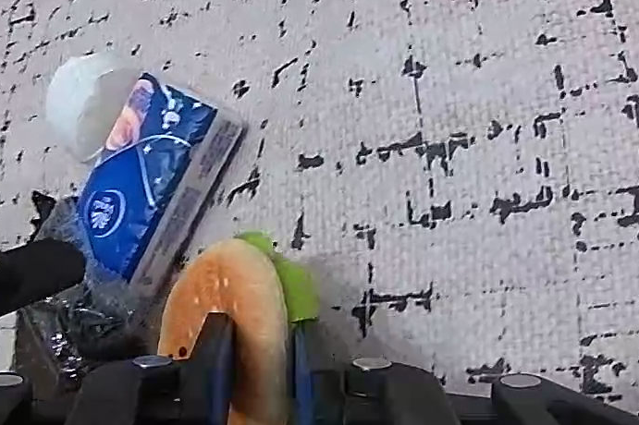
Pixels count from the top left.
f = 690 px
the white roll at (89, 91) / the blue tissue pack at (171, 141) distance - 5.3 cm.
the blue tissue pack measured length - 6.7 cm.
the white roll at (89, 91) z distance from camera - 26.0 cm.
